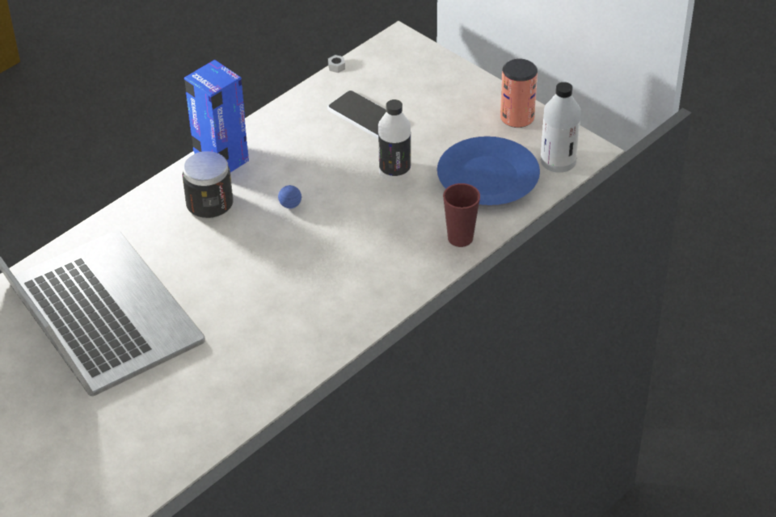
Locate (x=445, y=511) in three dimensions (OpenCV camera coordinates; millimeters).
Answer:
(106, 464, 3024)

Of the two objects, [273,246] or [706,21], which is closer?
[273,246]

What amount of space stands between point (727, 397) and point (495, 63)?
1028mm

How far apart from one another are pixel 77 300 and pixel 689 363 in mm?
1705

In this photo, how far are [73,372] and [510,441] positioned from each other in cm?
84.1

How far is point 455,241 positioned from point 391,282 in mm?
143

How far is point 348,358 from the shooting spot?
2751mm

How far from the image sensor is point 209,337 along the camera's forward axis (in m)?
2.789

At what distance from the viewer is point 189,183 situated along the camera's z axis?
2.946m

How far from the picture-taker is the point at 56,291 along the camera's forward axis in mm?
2852

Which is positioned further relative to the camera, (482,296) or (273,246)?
(273,246)

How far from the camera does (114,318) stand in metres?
2.804

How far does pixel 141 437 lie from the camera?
2.637 meters

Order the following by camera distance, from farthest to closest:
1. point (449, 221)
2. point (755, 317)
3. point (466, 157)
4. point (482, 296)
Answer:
point (755, 317) > point (466, 157) > point (449, 221) > point (482, 296)

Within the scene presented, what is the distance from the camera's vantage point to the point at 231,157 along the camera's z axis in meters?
3.059

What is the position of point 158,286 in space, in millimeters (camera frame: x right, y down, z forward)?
(-397, 48, 2858)

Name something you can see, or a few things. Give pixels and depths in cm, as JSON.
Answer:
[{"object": "laptop", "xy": [105, 312], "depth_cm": 281.5}, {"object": "jar", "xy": [207, 184], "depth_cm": 293.5}]

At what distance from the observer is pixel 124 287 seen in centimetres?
285.6
